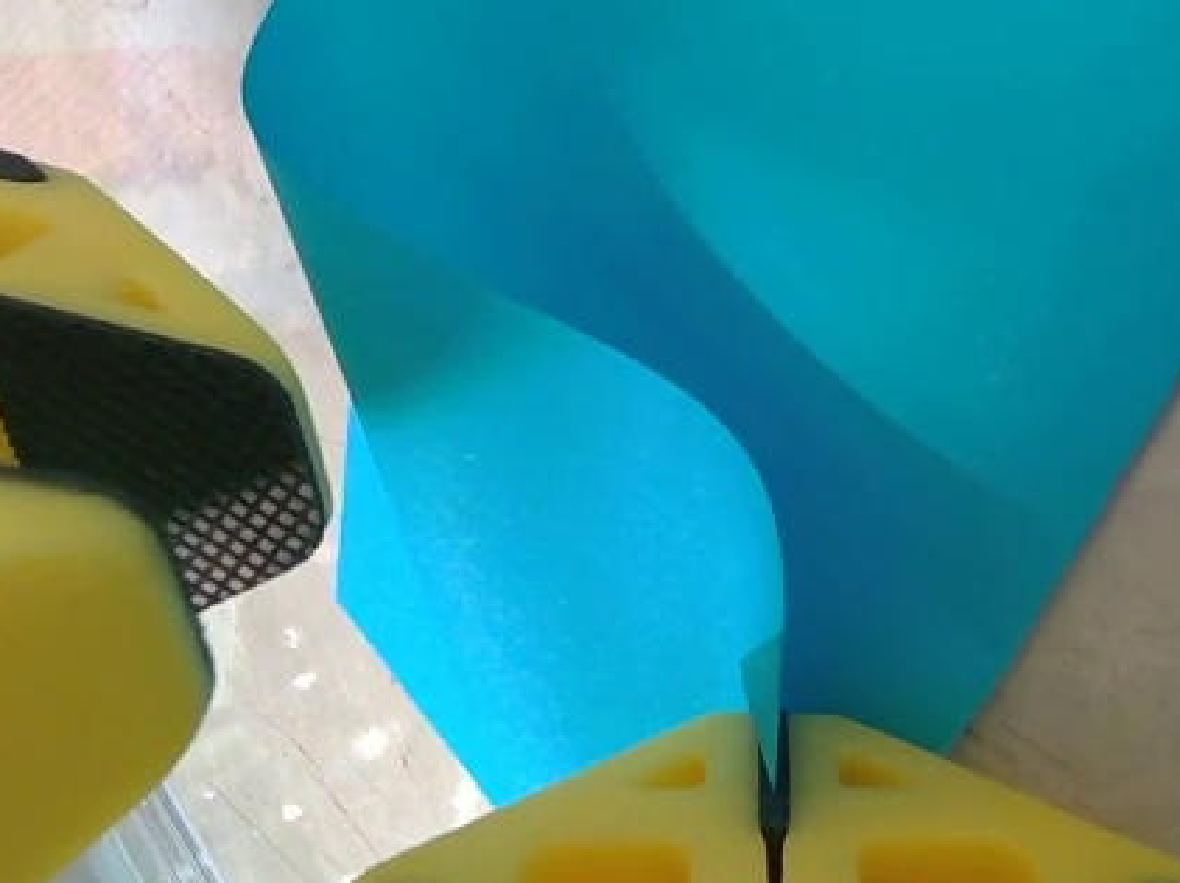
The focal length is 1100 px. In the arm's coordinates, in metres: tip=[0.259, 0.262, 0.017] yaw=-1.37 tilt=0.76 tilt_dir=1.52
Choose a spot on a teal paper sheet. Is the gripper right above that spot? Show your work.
Teal paper sheet: pixel (792, 99)
Going straight down, the gripper lands at: (834, 734)
Gap right in the picture ≈ -0.002 m
Gap up in the picture ≈ 0.056 m
Picture right, in the arm's axes = (cos(yaw), sin(yaw)) = (cos(-1.37), sin(-1.37)) = (0.199, -0.980)
Picture up, in the arm's axes = (-sin(yaw), cos(yaw)) = (0.980, 0.199)
Move = gap right * picture right + gap up * picture up = -0.002 * (0.199, -0.980) + 0.056 * (0.980, 0.199) = (0.054, 0.013) m
Target = tip + move = (0.259, 0.262) + (0.054, 0.013) = (0.313, 0.275) m
Length of the move = sqrt(0.054^2 + 0.013^2) = 0.056 m
Lined up (within 0.02 m)? 0.056 >= 0.02, so no
